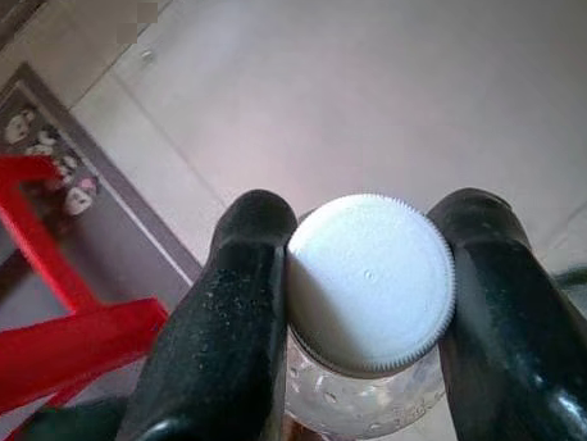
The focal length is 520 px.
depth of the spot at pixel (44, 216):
823 millimeters.
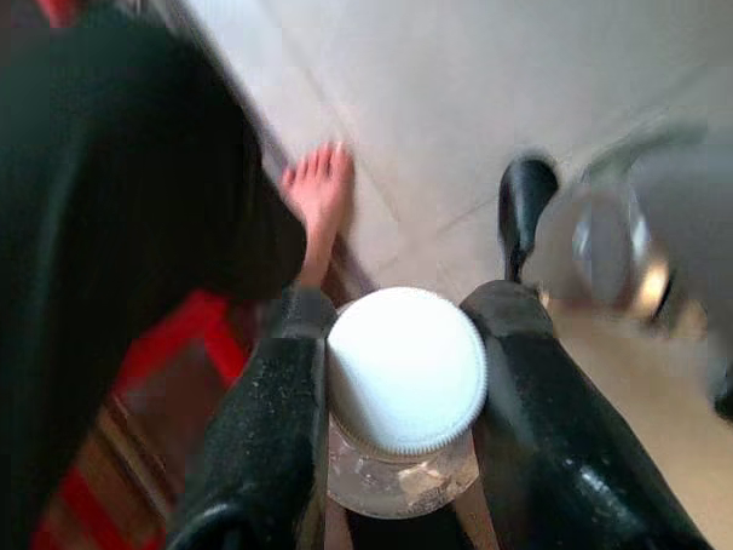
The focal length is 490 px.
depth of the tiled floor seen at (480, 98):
594 millimeters.
